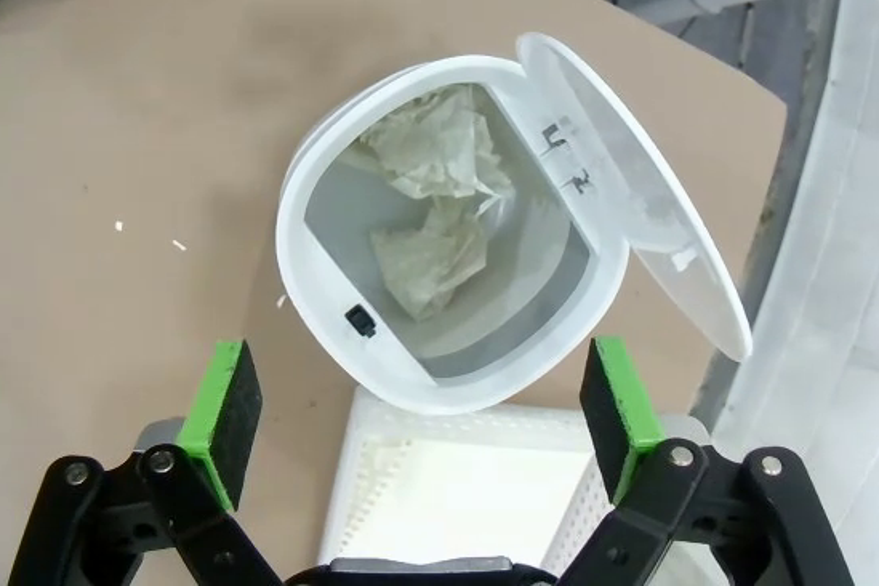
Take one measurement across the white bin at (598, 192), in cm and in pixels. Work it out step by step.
Real size: about 13.5 cm
Edge pixels: (445, 59), (537, 378)
Size in pixels = sqrt((537 - 445)^2 + (378 - 59)^2) = 332 px
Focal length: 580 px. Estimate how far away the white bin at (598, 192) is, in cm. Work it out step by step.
Distance = focal length * real size / size in pixels = 580 * 13.5 / 332 = 23.6 cm
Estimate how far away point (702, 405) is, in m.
1.572
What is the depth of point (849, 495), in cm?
107.3
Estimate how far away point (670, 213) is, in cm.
12.7
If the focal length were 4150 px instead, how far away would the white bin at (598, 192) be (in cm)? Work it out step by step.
Distance = focal length * real size / size in pixels = 4150 * 13.5 / 332 = 168.8 cm
